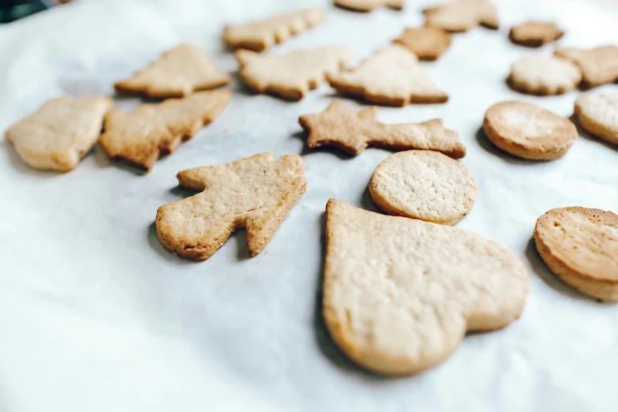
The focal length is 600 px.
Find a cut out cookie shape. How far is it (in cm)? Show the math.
Position in the image: (413, 289)
Endpoints: (324, 279), (525, 298)
Apparent size = sqrt((525 - 324)^2 + (298 - 279)^2) = 202 px
Real size ≈ 6.2 cm
Distance = focal length * real size / apparent size = 600 * 6.2 / 202 = 18.4 cm
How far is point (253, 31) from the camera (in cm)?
31.0
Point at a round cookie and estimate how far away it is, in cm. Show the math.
Position in the image: (424, 187)
Endpoints: (371, 178), (476, 195)
Apparent size = sqrt((476 - 371)^2 + (195 - 178)^2) = 106 px
Real size ≈ 3.8 cm
Distance = focal length * real size / apparent size = 600 * 3.8 / 106 = 21.5 cm
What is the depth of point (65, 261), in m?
0.21
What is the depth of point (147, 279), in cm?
20.0
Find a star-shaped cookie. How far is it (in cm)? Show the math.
Position in the image: (376, 132)
Endpoints: (298, 121), (462, 144)
Apparent size = sqrt((462 - 298)^2 + (144 - 121)^2) = 166 px
Real size ≈ 6.7 cm
Distance = focal length * real size / apparent size = 600 * 6.7 / 166 = 24.2 cm
